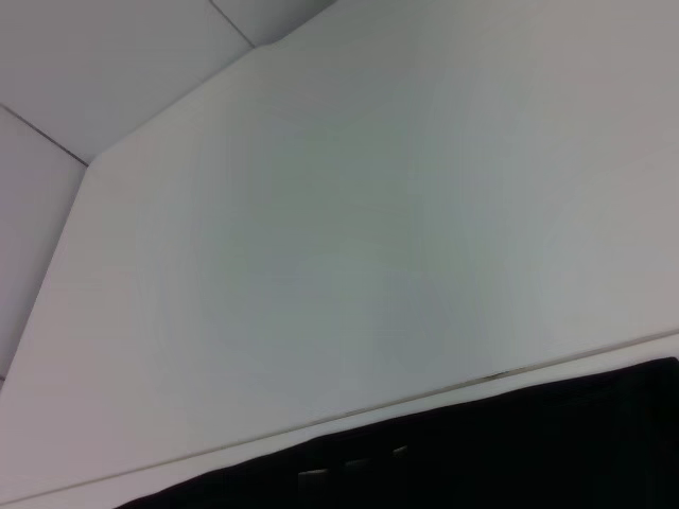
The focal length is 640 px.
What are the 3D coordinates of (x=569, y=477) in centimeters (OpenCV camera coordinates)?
(11.5, 11.5, 33.6)

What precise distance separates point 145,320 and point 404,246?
1.110 feet

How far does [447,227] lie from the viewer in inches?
19.33

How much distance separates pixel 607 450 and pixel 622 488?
0.02 metres

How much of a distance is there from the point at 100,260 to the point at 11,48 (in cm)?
32.9

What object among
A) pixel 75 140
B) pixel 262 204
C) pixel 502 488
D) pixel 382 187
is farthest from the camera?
pixel 75 140

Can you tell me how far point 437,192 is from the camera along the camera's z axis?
1.703 feet

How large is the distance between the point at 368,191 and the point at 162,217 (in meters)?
0.34

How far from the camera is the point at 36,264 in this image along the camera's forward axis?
0.95 metres

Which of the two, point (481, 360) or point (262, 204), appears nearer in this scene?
point (481, 360)

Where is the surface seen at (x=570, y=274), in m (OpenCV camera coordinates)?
(0.140, 0.011, 0.403)

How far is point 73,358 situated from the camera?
764 millimetres

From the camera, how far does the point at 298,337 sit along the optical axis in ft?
1.74

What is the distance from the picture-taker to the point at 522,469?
0.35 m

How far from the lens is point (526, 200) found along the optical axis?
45.6cm

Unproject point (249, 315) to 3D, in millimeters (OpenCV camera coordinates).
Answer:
(-88, 55, 590)

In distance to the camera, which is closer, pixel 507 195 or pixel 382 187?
pixel 507 195

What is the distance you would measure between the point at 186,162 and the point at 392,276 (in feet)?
1.48

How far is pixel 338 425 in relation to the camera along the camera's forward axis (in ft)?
1.50

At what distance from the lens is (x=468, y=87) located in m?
0.57

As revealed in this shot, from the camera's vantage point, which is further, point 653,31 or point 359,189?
point 359,189

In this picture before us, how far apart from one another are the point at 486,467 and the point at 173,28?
0.74 metres

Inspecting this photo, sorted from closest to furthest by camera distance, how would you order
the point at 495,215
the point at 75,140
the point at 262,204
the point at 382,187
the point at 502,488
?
the point at 502,488 < the point at 495,215 < the point at 382,187 < the point at 262,204 < the point at 75,140
